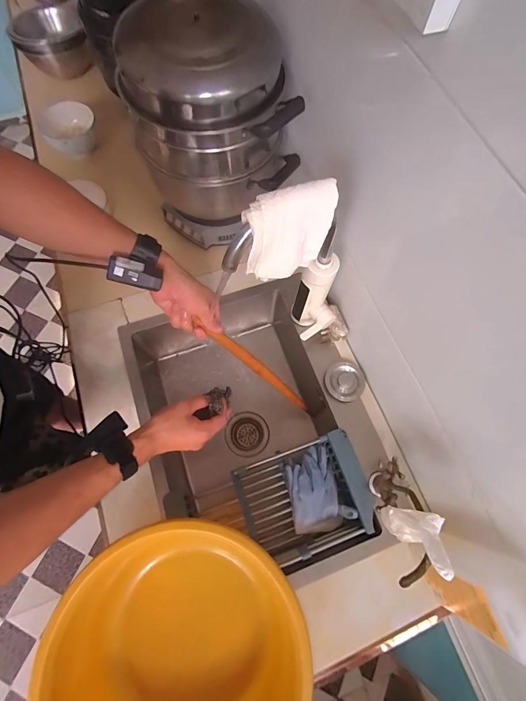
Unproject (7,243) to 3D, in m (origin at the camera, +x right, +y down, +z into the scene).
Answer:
(-1.204, -0.506, 1.540)

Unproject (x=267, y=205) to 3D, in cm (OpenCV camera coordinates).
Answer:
(0.6, -16.5, 37.1)

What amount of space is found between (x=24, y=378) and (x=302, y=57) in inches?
27.47

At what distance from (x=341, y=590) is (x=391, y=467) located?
0.235 m

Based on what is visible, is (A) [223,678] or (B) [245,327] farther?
(B) [245,327]

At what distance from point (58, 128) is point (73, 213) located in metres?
0.620

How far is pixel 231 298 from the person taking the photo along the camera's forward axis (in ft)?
2.519

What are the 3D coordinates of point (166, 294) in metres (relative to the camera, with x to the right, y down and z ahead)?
(-0.148, -0.085, 0.500)

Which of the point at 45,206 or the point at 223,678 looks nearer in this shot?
the point at 45,206

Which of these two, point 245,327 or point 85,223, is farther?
point 245,327

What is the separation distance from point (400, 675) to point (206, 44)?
168.0 centimetres

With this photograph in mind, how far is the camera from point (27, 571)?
3.720 ft

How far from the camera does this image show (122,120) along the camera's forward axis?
103.0 cm

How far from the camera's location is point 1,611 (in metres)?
1.089

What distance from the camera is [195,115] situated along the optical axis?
0.513 m

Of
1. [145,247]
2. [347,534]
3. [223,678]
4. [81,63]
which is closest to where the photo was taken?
[145,247]

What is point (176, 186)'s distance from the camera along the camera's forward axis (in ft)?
2.178

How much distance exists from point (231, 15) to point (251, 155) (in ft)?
0.632

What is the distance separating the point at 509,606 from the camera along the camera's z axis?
15.25 inches

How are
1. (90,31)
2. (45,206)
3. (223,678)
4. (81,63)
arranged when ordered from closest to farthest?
(45,206) < (223,678) < (90,31) < (81,63)

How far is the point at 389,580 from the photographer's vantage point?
56.3 centimetres

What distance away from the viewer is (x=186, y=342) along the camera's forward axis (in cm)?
83.7

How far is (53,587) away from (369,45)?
5.548ft
